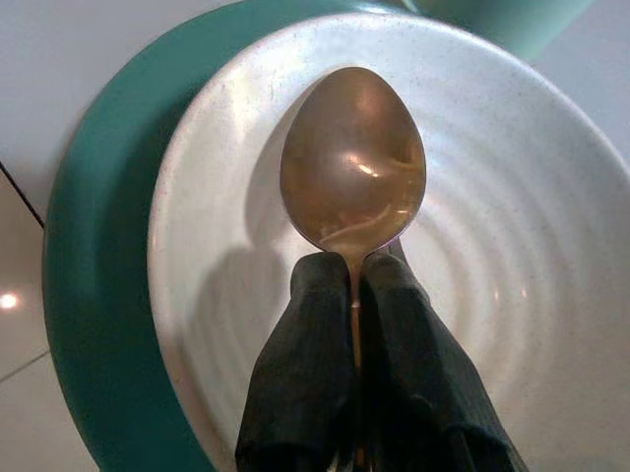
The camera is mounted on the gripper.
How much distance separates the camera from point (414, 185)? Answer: Around 11.6 cm.
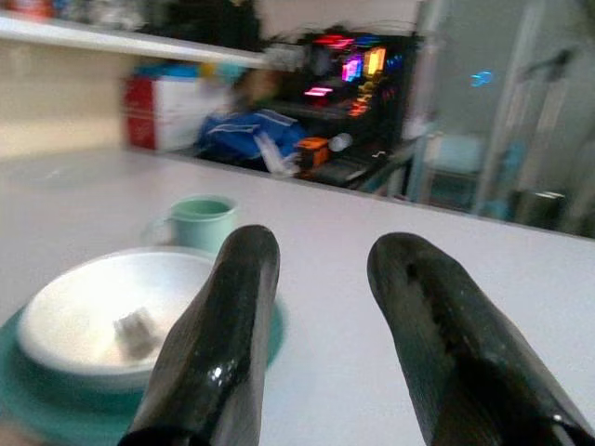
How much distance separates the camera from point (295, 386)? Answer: Around 28.7 cm.
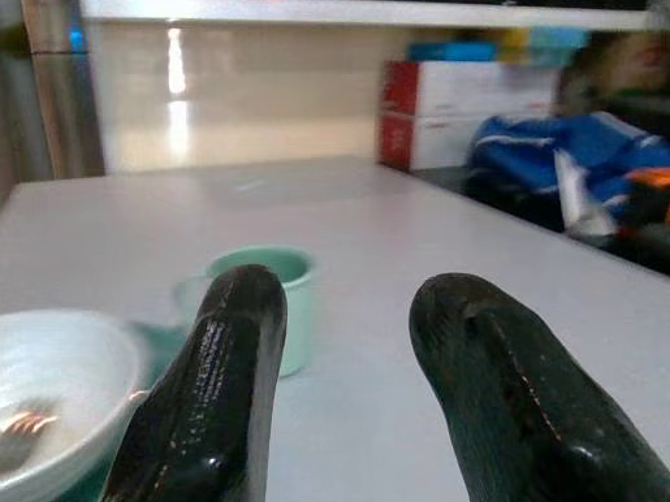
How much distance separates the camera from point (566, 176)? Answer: Around 77.9 cm.
